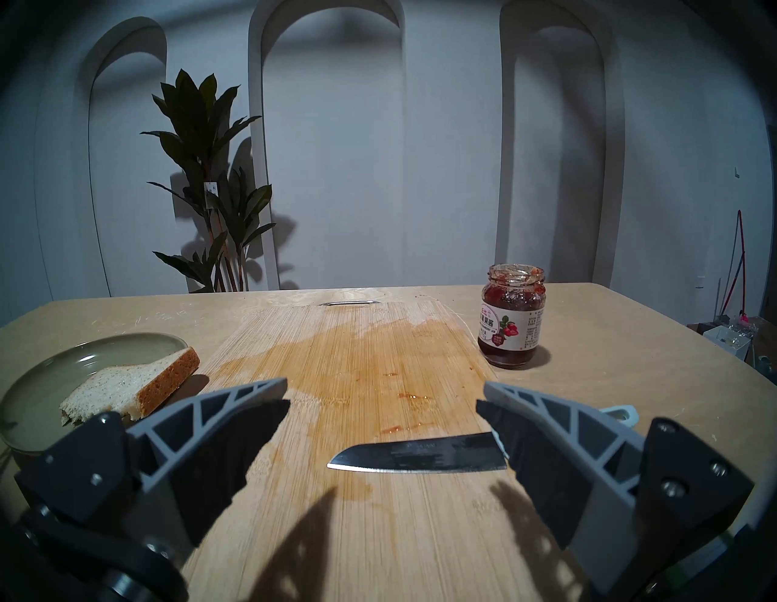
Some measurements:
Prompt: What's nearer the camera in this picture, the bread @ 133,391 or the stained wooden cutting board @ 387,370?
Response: It looks like the bread is nearer.

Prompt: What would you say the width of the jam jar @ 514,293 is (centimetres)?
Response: My estimate is 5 cm.

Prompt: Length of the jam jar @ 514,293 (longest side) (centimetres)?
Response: 10 cm.

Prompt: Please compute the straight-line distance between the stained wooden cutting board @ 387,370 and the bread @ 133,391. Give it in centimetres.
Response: I get 18 cm.

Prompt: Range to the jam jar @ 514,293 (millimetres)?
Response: Looks like 253 mm.

